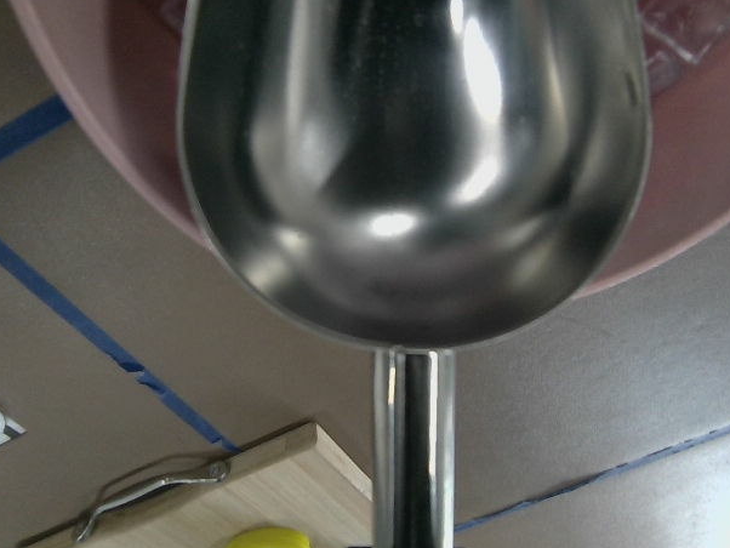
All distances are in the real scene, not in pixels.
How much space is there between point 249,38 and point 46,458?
12.09 inches

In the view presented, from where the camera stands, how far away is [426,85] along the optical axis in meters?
0.120

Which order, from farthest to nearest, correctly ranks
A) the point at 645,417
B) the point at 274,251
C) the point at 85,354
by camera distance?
the point at 645,417 > the point at 85,354 > the point at 274,251

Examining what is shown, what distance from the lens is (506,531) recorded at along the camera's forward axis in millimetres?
451

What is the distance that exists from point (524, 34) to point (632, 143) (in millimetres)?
33

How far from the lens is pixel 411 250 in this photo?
115mm

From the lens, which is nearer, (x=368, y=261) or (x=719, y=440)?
(x=368, y=261)

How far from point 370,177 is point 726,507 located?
0.520 meters

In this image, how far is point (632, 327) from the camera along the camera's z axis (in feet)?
1.061

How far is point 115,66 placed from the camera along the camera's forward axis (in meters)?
0.135

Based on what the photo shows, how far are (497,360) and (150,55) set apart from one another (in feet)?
0.817

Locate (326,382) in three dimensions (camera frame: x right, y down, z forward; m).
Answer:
(-0.022, 0.062, 0.318)

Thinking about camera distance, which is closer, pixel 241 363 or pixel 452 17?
pixel 452 17

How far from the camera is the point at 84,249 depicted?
0.245 m

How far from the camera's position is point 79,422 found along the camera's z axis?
0.312m

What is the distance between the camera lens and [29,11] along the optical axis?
4.44 inches

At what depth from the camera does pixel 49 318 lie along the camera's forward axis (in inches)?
10.46

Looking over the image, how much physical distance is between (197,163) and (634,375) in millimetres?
321

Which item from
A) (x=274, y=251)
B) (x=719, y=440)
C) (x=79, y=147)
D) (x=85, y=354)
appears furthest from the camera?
(x=719, y=440)

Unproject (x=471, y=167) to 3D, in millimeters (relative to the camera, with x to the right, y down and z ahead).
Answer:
(22, -22, 119)

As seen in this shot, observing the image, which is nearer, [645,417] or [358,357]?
[358,357]

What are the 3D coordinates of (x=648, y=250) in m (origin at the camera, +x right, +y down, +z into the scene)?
(0.081, -0.007, 0.161)
